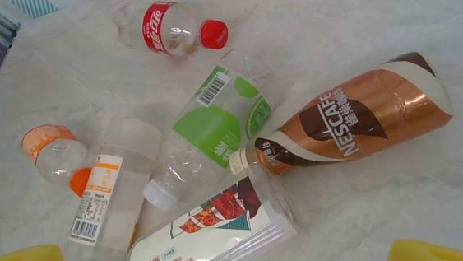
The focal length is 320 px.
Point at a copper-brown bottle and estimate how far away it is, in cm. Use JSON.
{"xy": [397, 102], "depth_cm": 21.1}
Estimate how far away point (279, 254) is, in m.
0.262
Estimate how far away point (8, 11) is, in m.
0.678
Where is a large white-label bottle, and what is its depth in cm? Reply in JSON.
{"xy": [99, 242], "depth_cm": 28.4}
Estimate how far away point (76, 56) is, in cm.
52.4
